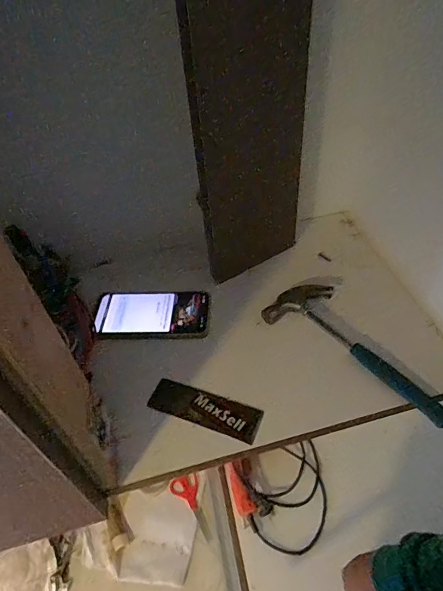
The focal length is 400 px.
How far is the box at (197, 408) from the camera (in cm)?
47.2
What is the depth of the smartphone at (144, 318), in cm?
56.9
